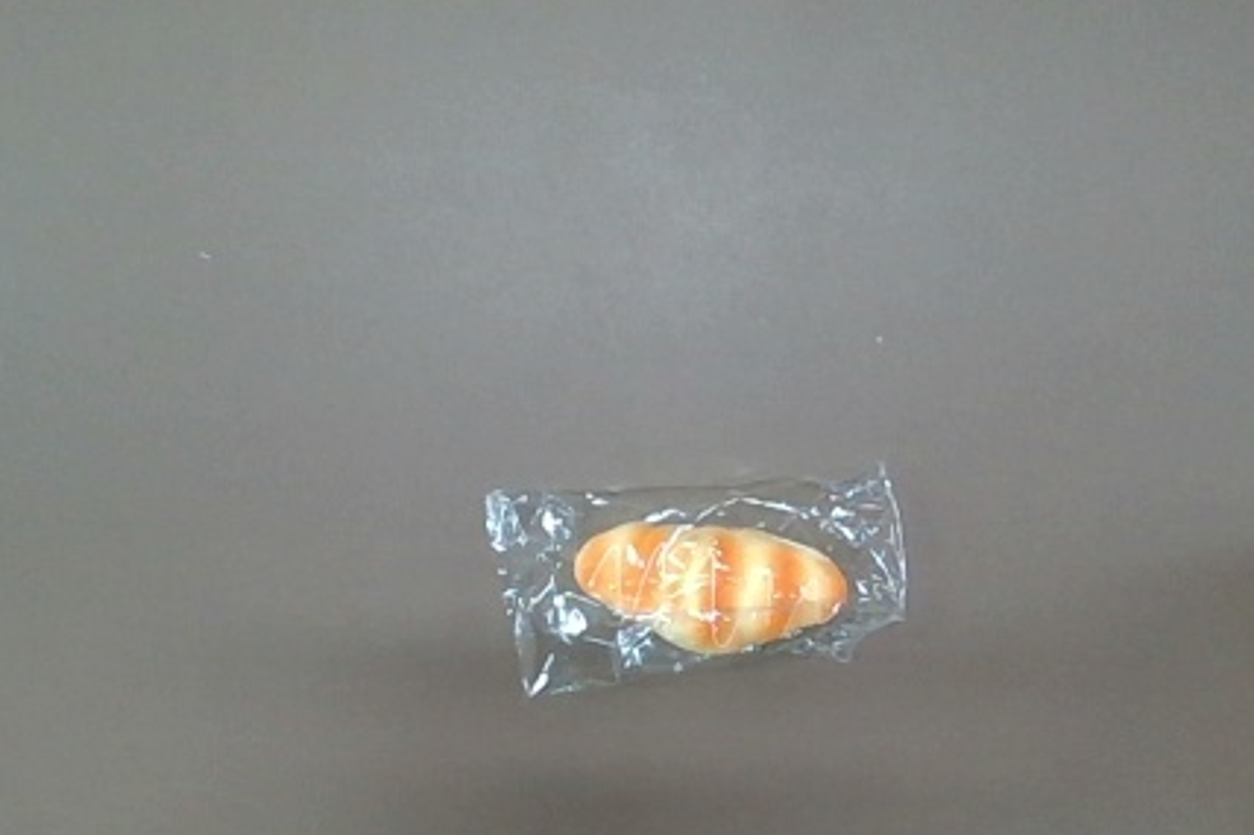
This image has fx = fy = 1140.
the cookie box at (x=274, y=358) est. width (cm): cookie box not found
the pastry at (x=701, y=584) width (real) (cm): 7
